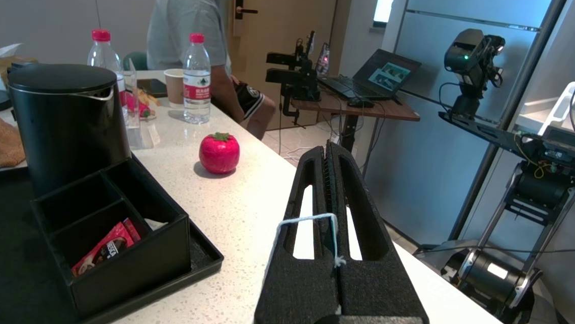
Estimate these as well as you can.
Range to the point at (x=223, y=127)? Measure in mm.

823 millimeters, roughly.

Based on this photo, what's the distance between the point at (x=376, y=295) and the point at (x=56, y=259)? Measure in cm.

Around 35.4 centimeters.

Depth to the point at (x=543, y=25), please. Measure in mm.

The camera is 1116 millimeters from the point at (x=543, y=25).

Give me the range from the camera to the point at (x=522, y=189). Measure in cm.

I'd say 97.9 centimeters.

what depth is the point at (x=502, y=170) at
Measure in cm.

Its depth is about 130.1 centimeters.

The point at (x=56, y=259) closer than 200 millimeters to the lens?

No.

